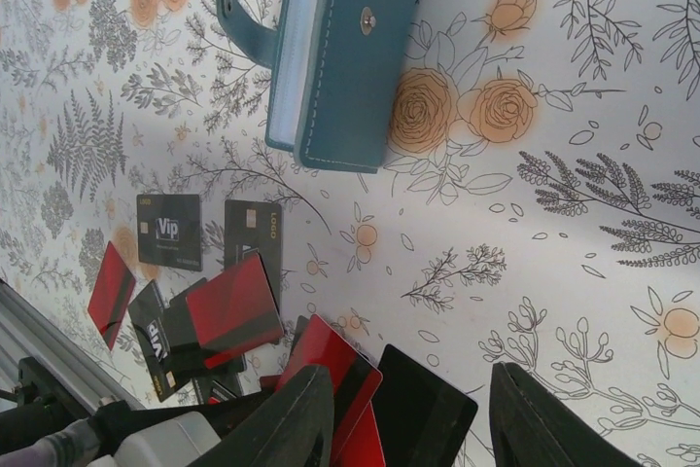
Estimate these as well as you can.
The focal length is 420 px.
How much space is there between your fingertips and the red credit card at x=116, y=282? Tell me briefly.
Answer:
14.2 inches away.
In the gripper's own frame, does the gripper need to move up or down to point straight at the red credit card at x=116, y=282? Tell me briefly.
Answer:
Move down.
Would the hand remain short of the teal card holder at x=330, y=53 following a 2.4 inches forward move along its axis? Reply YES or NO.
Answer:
YES
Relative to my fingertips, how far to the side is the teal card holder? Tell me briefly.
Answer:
1.3 inches to the left or so.
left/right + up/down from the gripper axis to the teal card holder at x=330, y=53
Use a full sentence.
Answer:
It's 1.3 inches to the left and 2.6 inches up in the gripper's frame.
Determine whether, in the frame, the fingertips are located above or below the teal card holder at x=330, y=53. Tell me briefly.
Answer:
In the frame, the fingertips are below the teal card holder at x=330, y=53.
